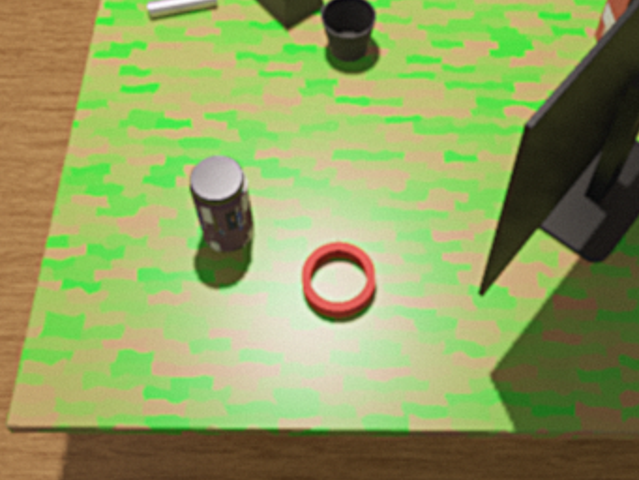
1. is point 638,152 closer than 3 ft to the camera
Reply YES or NO.
NO
2. distance camera point 32,0
Answer in feet. A rough figure will do.
roughly 8 ft
3. How far does point 32,0 sit from the jar at pixel 222,203 in feet? A rough figure will do.
roughly 5 ft
4. How far does the camera sit from the jar at pixel 222,203 in feet? A rough figure will do.
roughly 4 ft
5. depth from camera for point 252,180
Answer in feet. A rough figure will do.
roughly 5 ft
6. How much distance separates the camera from point 619,12 in feet? A rough figure will do.
roughly 4 ft
7. What is the distance between the camera and point 632,188 in feet? A rough figure will do.
roughly 4 ft
